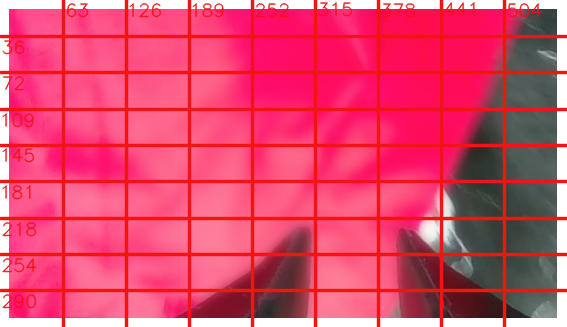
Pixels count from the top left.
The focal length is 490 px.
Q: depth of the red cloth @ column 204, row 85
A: about 20.0 cm
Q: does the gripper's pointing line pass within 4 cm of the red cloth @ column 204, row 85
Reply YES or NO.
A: NO
